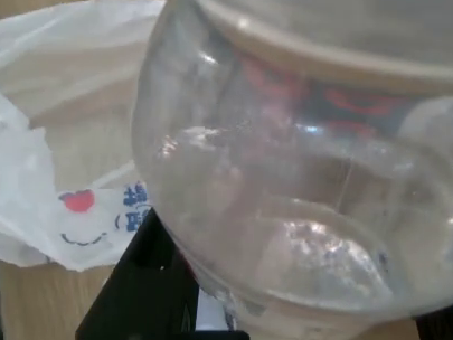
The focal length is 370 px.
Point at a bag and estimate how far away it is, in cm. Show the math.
Pixel: (20, 85)
Opposite edges: (16, 263), (35, 11)
Apparent span = sqrt((35 - 16)^2 + (263 - 11)^2) = 253 px
Real span: about 23.0 cm
Distance from the camera = focal length * real span / apparent span = 370 * 23.0 / 253 = 33.6 cm
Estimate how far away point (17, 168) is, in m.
0.272
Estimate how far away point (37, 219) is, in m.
0.258
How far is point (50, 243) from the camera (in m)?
0.253
